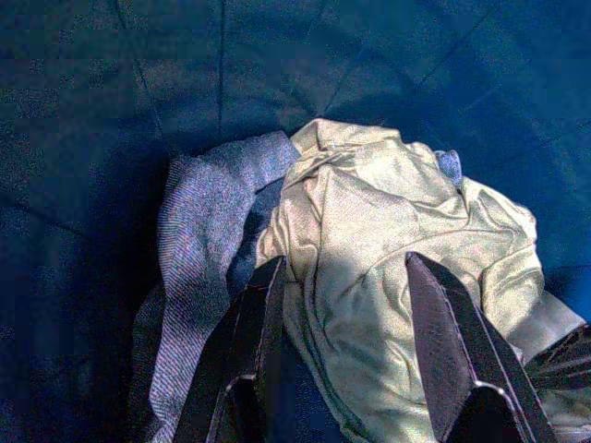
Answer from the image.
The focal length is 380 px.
1. From the camera, how far is the crumpled pale olive-green garment at <406, 232>?
Maybe 21.6 cm.
2. Which has the larger distance to the camera, the surface at <296, 197> or the surface at <500, 362>?
The surface at <296, 197>, I'd say.
3. Give me the range from the camera to the surface at <340, 85>.
Roughly 22.0 cm from the viewpoint.
4. Farther one, the surface at <192, 231> or the surface at <269, 281>?
The surface at <192, 231> is the farther one.
